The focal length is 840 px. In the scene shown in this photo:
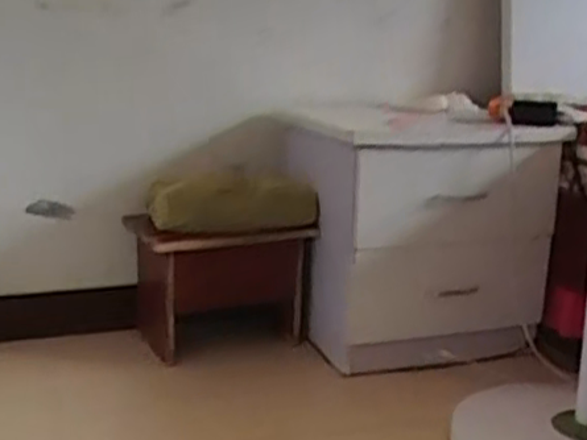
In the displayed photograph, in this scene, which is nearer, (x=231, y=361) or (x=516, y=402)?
(x=516, y=402)

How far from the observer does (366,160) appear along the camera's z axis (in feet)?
4.715

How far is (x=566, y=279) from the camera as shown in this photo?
1.663 m

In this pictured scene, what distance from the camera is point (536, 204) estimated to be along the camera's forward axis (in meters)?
1.600

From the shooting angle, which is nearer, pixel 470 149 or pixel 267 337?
pixel 470 149

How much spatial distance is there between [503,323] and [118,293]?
2.740 ft

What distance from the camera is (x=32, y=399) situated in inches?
54.78

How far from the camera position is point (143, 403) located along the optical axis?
145.1 centimetres

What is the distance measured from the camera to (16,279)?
5.689ft

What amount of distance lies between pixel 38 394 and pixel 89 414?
10.9 cm

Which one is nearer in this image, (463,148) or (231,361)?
(463,148)

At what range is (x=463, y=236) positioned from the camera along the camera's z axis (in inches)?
61.76

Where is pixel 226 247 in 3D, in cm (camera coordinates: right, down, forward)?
(-12.9, 5.2, 160.7)

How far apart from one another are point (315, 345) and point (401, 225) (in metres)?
0.360

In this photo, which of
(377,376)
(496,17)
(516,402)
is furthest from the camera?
(496,17)

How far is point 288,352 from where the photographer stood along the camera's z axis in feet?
5.579

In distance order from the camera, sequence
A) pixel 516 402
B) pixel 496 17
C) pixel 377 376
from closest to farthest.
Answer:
pixel 516 402, pixel 377 376, pixel 496 17

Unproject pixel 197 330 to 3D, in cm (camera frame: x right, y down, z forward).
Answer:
(-19.2, 22.0, 166.7)

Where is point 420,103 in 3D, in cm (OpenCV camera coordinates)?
(26.1, -24.1, 172.6)

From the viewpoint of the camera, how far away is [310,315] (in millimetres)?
1710

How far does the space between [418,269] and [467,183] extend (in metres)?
0.183

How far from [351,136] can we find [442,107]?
1.133ft

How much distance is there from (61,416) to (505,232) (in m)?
0.871
